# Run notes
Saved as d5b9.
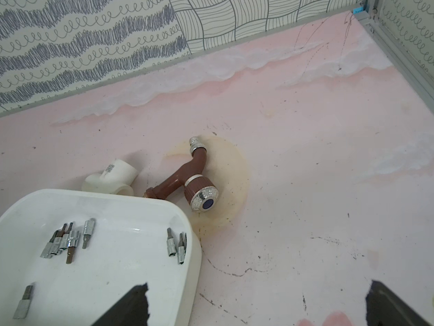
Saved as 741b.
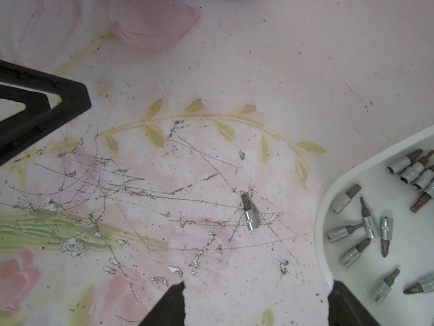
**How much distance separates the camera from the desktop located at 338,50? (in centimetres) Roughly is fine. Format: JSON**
{"value_cm": 22}

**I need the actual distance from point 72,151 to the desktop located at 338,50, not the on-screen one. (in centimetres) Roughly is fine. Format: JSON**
{"value_cm": 31}

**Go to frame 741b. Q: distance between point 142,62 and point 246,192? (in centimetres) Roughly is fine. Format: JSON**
{"value_cm": 18}

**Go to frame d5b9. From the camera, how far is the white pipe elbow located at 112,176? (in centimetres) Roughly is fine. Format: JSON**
{"value_cm": 34}

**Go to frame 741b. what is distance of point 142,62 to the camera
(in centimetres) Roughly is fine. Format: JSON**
{"value_cm": 28}

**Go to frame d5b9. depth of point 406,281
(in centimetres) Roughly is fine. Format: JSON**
{"value_cm": 21}

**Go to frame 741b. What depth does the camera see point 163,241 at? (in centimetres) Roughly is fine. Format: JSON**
{"value_cm": 25}

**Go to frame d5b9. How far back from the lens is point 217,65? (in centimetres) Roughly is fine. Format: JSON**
{"value_cm": 45}

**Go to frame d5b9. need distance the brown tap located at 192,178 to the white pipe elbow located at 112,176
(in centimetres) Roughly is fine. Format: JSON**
{"value_cm": 11}

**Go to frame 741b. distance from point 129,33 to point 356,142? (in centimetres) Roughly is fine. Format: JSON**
{"value_cm": 27}

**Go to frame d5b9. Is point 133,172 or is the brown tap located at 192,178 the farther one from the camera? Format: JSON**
{"value": "point 133,172"}

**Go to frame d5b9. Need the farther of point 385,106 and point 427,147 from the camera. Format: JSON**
{"value": "point 385,106"}

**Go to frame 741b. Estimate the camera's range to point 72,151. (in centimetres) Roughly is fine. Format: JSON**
{"value_cm": 29}

